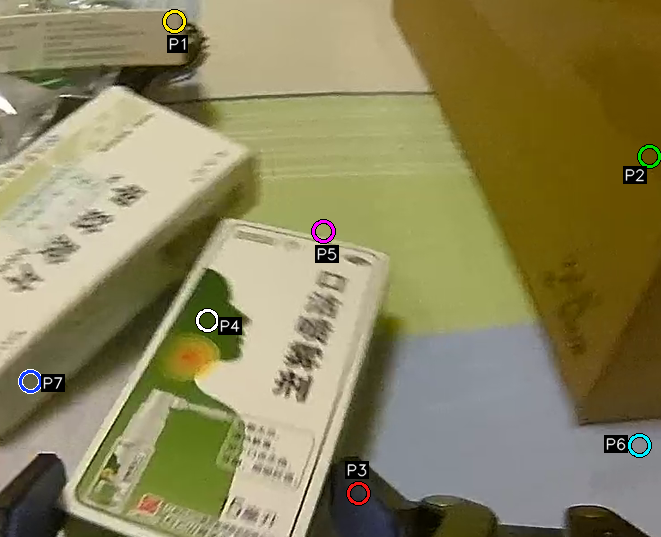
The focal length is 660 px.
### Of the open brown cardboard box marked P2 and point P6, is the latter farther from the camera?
yes

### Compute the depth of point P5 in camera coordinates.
approx. 26.3 cm

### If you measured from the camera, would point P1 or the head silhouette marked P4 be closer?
the head silhouette marked P4

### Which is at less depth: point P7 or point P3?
point P3

